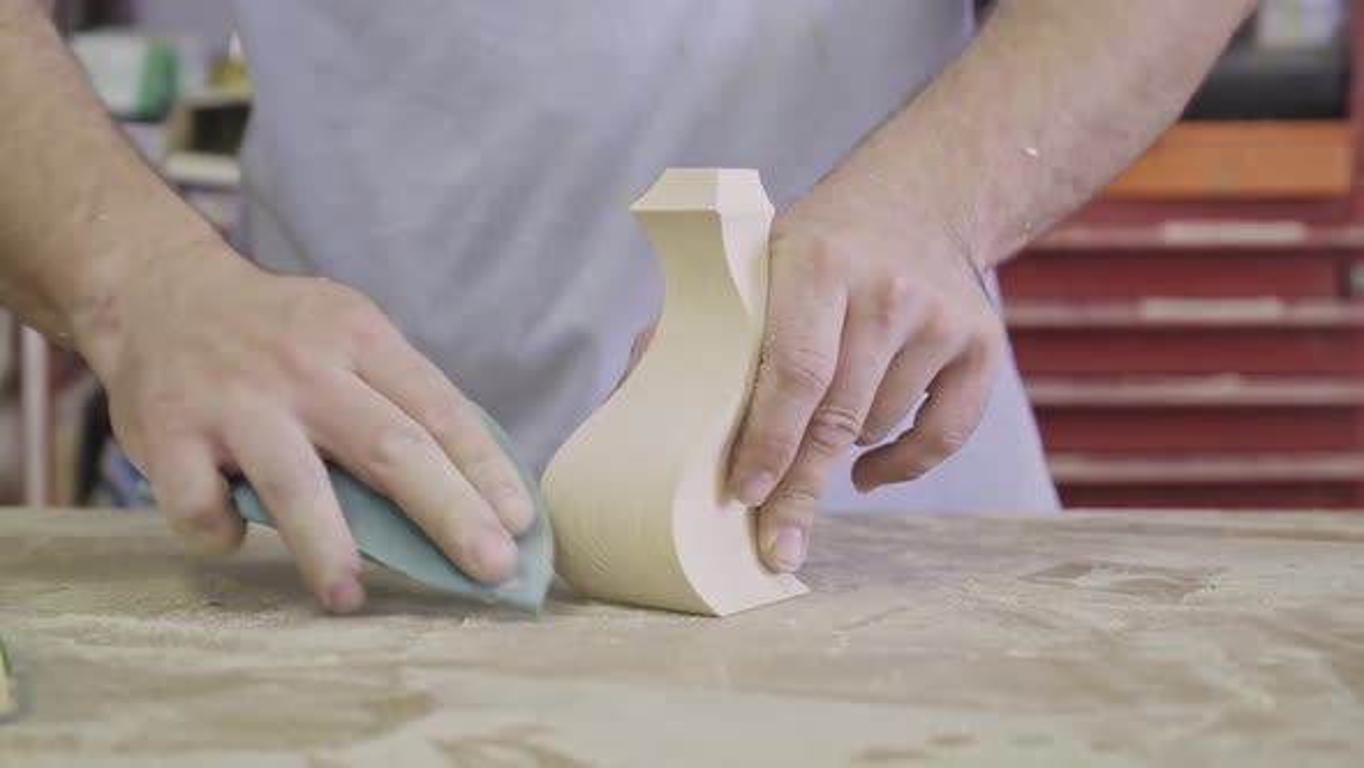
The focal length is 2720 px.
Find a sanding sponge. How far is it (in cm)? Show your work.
Location: (421, 549)
Edge pixels: (232, 491), (553, 567)
Size in the image = √((553 - 232)² + (567 - 491)²) = 330 px
Physical size ≈ 11.6 cm
Distance from the camera = focal length × physical size / size in the image = 2720 × 11.6 / 330 = 95.6 cm
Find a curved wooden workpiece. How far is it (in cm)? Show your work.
Location: (678, 419)
Edge pixels: (646, 604), (720, 170)
Size in the image = √((720 - 646)² + (604 - 170)²) = 440 px
Physical size ≈ 15.9 cm
Distance from the camera = focal length × physical size / size in the image = 2720 × 15.9 / 440 = 98.3 cm
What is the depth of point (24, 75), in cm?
112.9
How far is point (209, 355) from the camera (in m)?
0.981
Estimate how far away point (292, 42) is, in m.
1.274
